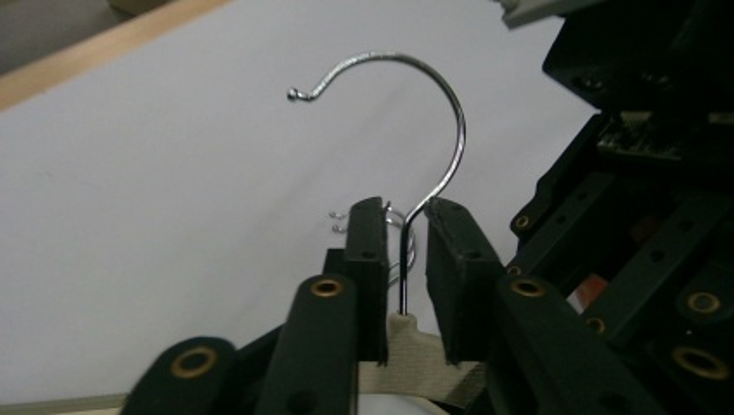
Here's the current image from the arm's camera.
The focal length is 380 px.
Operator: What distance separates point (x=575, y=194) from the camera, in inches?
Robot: ~5.0 inches
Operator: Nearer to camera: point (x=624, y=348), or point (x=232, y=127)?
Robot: Point (x=624, y=348)
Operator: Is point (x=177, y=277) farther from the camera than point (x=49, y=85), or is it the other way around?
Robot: Point (x=49, y=85)
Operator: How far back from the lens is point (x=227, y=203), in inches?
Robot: ~9.7 inches
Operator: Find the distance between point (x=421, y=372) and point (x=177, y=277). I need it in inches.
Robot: ~6.8 inches
